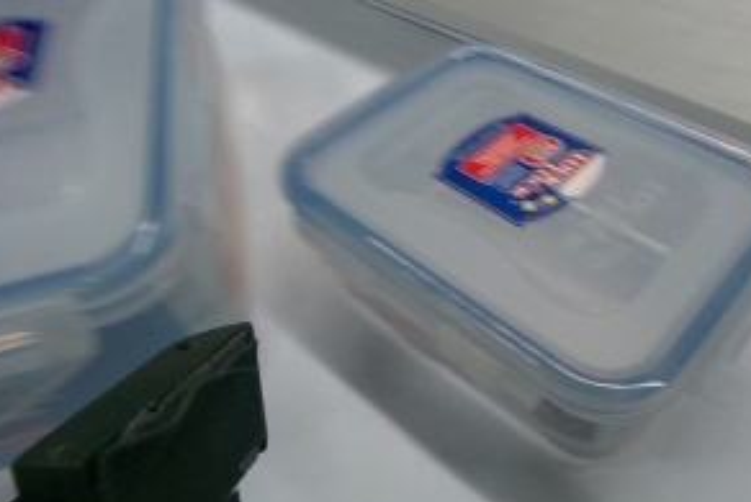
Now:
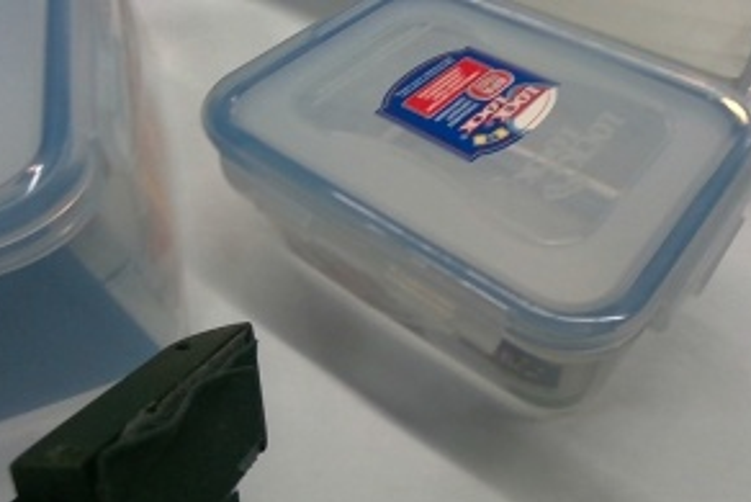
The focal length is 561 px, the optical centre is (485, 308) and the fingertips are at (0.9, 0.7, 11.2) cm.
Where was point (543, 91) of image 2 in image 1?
[591, 158]
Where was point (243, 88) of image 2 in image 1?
[315, 149]
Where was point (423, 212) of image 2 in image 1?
[473, 276]
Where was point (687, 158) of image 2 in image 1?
[726, 227]
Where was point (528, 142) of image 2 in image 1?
[574, 210]
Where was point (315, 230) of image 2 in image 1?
[375, 285]
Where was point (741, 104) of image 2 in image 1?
out of view
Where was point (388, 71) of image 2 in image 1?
[446, 135]
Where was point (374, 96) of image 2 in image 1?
[432, 160]
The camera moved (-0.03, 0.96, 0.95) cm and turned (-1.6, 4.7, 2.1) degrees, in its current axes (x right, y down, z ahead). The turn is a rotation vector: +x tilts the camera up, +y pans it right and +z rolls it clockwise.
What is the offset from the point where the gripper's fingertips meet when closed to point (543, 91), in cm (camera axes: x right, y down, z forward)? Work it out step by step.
Match in image 1: (591, 158)
Lens distortion: small
Corrected for the turn = (591, 158) rotated by (1.6, -4.7, -2.1) degrees = (539, 140)
Disparity in y = 140 - 91 = 49 px
Pixels from centre = 140 - 308 = -168 px
Depth = (focal length * move down - pixels from centre * move ahead) / disparity = (561 * 0.96 - (-168) * 0.95) / 49 = (538.56 - (-159.6)) / 49 = 698.16 / 49 = 14.2 cm
Right of the camera = (x - centre x) * depth / focal length = (543 - 485) * 14.2 / 561 = 1.5 cm
Down from the camera = (y - centre y) * depth / focal length = (91 - 308) * 14.2 / 561 = -5.5 cm
From the fingertips = (right, down, depth) - fingertips = (1.5, -5.5, 14.2) - (0.9, 0.7, 11.2) = (0.6, -6.2, 3.0) cm
Between the fingers? no
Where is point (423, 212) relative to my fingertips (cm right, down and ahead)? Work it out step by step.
Match in image 1: (473, 276)
Lens distortion: small
Corrected for the turn = (473, 276) rotated by (1.6, -4.7, -2.1) degrees = (425, 261)
Disparity in y = 261 - 212 = 49 px
Pixels from centre = 261 - 308 = -47 px
Depth = (focal length * move down - pixels from centre * move ahead) / disparity = (561 * 0.96 - (-47) * 0.95) / 49 = (538.56 - (-44.65)) / 49 = 583.21 / 49 = 11.9 cm
Right of the camera = (x - centre x) * depth / focal length = (423 - 485) * 11.9 / 561 = -1.3 cm
Down from the camera = (y - centre y) * depth / focal length = (212 - 308) * 11.9 / 561 = -2.0 cm
From the fingertips = (right, down, depth) - fingertips = (-1.3, -2.0, 11.9) - (0.9, 0.7, 11.2) = (-2.2, -2.7, 0.7) cm
Between the fingers? no
